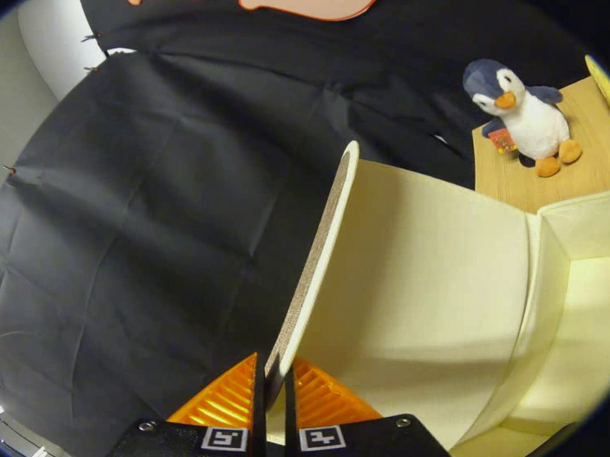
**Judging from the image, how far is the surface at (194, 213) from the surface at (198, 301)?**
0.287 m

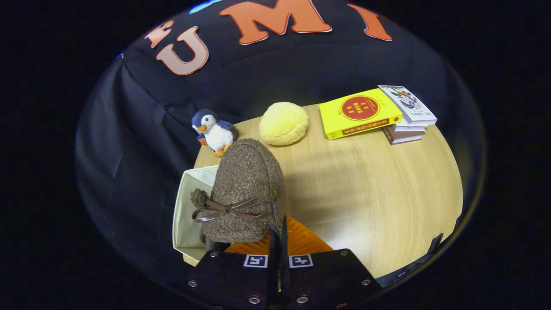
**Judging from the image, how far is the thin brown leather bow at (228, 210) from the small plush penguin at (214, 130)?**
0.468 m

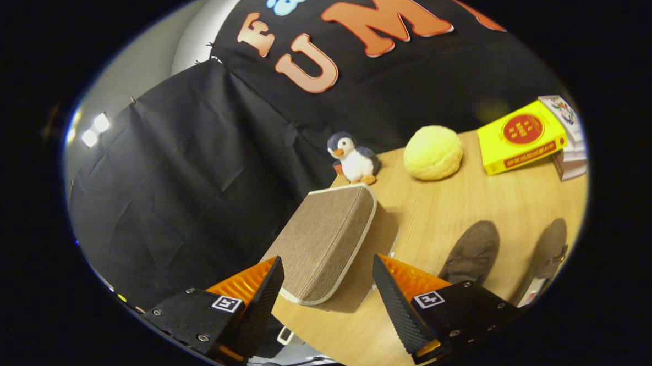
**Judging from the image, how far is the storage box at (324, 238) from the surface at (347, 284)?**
0.110 m

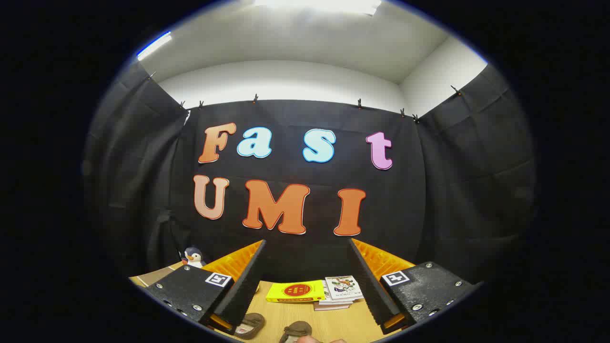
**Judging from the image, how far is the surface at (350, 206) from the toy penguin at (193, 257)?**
1.007 m

